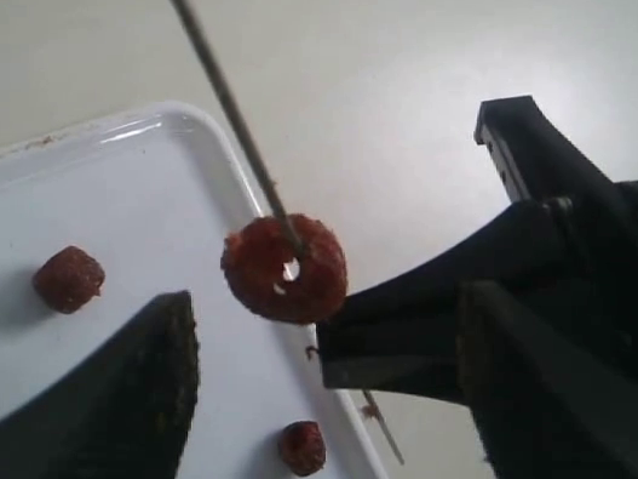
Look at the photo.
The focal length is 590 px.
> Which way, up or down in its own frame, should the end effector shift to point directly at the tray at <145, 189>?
down
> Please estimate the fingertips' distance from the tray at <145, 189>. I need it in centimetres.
21.0
